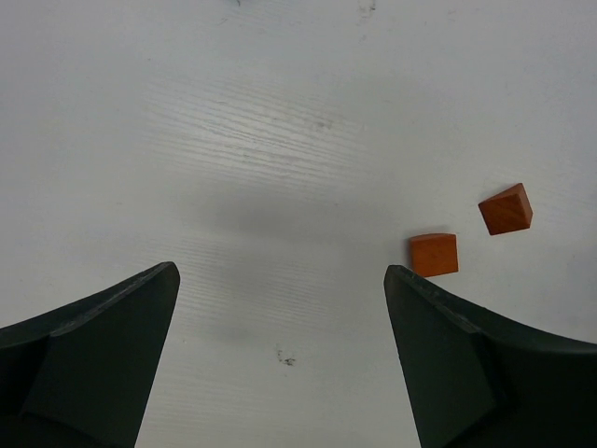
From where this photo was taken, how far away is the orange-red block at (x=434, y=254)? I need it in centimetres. approximately 27.3cm
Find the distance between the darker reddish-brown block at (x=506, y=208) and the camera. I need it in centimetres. approximately 28.0cm
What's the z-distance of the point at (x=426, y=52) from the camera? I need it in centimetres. approximately 26.9cm
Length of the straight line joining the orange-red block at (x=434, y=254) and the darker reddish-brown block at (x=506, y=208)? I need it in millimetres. approximately 68mm
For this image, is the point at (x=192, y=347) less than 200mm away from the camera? no
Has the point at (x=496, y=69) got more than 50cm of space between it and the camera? no
